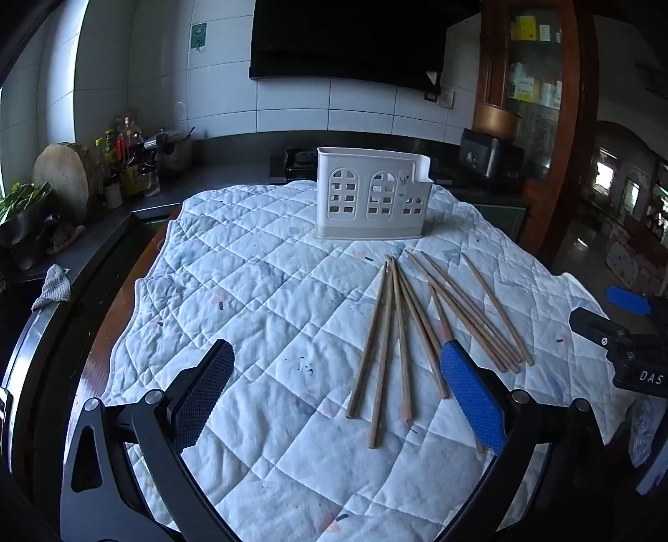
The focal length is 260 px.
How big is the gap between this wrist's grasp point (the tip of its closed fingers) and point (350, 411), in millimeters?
105

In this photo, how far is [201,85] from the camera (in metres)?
0.810

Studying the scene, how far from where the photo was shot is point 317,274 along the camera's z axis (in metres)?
0.351

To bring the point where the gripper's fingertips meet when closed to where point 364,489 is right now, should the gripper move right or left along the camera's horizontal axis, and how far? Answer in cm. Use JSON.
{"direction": "right", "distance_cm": 2.1}

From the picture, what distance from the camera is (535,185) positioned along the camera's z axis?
89.7cm

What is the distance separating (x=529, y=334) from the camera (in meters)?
0.268

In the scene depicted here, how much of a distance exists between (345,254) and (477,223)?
1.204 feet

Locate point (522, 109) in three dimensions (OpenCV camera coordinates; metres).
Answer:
(0.969, -0.838, 0.883)

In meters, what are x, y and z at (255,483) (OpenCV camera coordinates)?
(-0.062, 0.162, 0.138)

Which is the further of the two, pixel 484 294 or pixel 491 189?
pixel 491 189

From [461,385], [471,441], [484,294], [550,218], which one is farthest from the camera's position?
[550,218]

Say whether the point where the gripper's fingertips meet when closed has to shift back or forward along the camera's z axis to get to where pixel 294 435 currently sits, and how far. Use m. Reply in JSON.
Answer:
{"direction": "forward", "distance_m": 0.045}

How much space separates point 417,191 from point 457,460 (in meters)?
0.386

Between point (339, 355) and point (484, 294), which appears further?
point (484, 294)

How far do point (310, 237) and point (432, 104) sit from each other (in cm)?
119.7

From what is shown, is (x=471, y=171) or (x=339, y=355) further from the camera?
(x=471, y=171)

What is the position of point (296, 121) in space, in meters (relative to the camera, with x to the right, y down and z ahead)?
(-0.189, -0.688, 1.039)

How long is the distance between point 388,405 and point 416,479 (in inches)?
2.94

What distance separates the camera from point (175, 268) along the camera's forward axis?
34.5 cm

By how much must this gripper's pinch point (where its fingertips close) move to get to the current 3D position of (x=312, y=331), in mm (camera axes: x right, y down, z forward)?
(-26, 31, 139)

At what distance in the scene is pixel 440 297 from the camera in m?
0.325

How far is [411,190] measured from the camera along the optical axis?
1.315 feet

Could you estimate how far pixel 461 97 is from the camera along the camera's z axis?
1.088m

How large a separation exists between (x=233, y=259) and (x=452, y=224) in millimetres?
448

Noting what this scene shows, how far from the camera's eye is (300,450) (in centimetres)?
16.5

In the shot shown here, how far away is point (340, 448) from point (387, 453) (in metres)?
0.038

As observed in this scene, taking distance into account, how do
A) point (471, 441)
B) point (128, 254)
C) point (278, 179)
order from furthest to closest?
1. point (278, 179)
2. point (128, 254)
3. point (471, 441)
